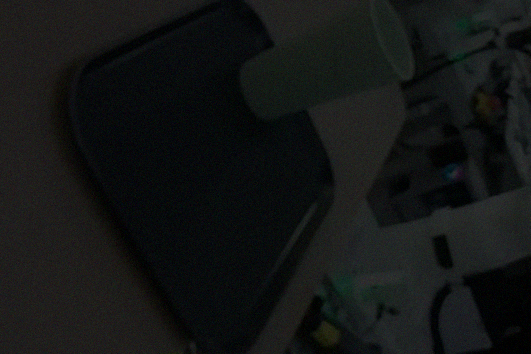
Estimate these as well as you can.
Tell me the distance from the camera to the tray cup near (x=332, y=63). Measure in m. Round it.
0.60

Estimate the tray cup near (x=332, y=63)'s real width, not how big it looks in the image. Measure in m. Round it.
0.07

